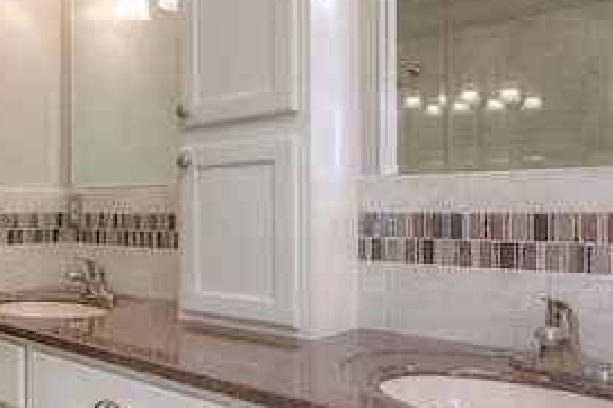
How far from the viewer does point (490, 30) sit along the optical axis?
137cm

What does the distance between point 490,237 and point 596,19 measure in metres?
0.41

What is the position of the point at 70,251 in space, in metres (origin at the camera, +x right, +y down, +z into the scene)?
(-0.81, 0.16, 2.08)

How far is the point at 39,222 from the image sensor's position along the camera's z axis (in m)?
2.00

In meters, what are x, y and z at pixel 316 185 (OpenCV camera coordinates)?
(0.01, -0.04, 1.33)

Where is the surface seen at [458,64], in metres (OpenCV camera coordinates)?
(0.28, -0.28, 1.39)

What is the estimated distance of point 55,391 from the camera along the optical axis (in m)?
1.23

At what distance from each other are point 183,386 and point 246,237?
17.2 inches

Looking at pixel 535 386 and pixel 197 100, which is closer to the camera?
pixel 535 386

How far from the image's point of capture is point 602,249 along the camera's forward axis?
1.22 m

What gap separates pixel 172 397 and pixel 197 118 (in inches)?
26.6

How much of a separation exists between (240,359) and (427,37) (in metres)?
0.77

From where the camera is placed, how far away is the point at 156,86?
190 cm

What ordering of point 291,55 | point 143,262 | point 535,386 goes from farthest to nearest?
point 143,262
point 291,55
point 535,386

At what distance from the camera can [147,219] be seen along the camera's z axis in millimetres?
1879

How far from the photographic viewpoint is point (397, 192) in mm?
1416

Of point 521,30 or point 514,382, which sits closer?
point 514,382

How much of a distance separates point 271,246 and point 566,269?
20.4 inches

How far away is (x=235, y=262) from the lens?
1.41m

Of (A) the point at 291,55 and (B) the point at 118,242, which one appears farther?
(B) the point at 118,242

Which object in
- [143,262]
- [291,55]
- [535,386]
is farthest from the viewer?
[143,262]

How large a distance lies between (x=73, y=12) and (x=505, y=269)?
158 cm

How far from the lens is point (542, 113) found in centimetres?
130
